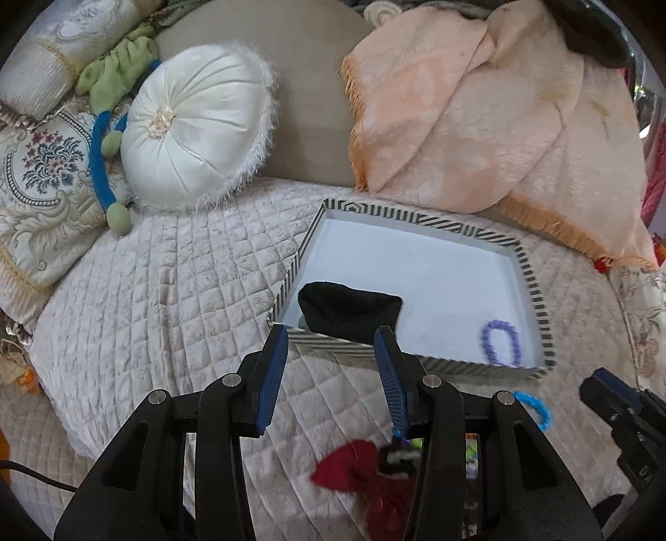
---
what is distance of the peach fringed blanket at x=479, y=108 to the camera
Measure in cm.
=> 32.5
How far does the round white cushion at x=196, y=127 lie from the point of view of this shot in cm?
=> 35.3
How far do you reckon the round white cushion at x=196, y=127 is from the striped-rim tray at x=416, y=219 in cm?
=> 40.5
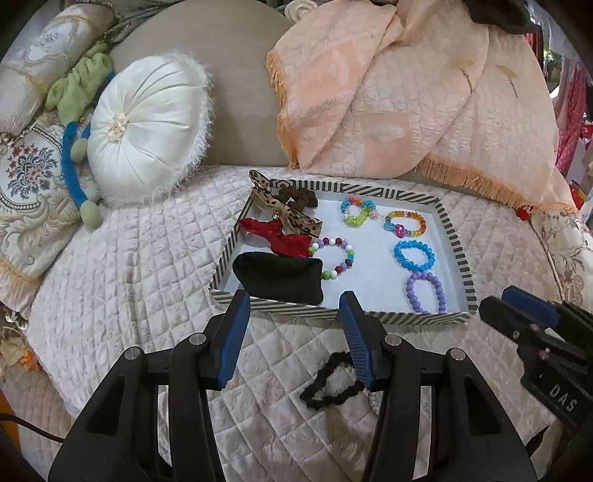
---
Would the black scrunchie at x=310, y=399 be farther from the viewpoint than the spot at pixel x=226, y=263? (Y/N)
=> N.
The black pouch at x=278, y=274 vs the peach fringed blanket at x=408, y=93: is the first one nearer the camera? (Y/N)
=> Y.
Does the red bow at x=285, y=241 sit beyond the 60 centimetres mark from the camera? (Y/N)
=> N.
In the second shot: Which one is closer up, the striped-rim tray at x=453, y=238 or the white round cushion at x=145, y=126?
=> striped-rim tray
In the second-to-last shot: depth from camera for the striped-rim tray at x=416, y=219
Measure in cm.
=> 37.1
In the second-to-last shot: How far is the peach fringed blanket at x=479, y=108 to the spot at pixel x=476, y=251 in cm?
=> 25.8
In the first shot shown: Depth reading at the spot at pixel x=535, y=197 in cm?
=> 34.9
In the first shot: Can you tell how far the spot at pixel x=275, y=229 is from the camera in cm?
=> 40.1
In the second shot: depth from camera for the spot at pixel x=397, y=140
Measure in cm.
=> 38.1
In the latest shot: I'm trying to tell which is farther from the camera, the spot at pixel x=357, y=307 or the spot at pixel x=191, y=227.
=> spot at pixel x=191, y=227
